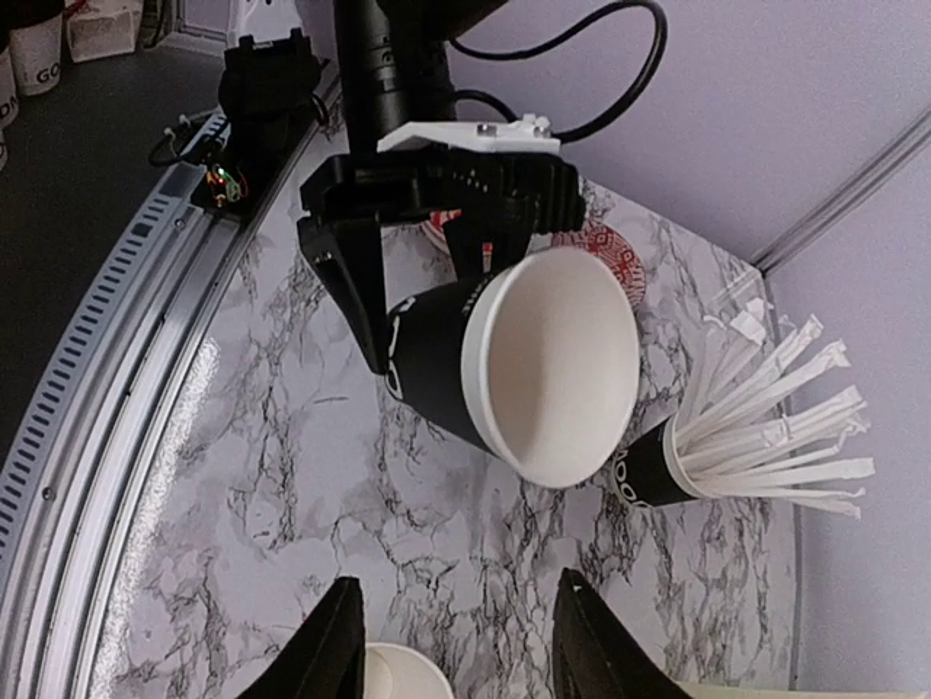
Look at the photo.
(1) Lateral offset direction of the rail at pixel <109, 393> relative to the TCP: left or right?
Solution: Left.
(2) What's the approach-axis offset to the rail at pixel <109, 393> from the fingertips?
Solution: 231 mm.
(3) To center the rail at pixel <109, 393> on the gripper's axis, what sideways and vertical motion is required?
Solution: 280 mm left / 97 mm down.
